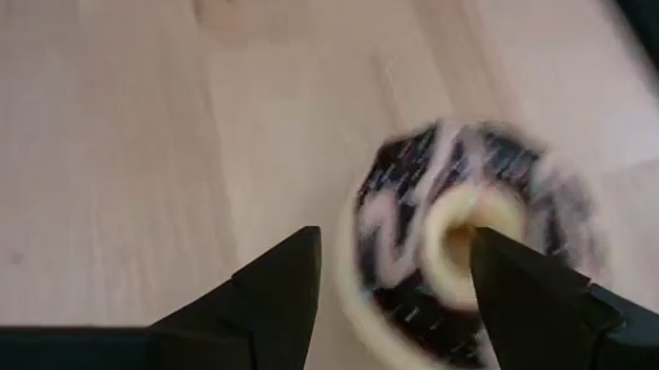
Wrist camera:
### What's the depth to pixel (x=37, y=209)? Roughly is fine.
155 mm.

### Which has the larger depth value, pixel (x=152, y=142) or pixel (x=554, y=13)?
Pixel (x=554, y=13).

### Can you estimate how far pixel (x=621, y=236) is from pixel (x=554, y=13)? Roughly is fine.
109 mm.

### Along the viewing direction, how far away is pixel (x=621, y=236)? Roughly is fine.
155 mm.

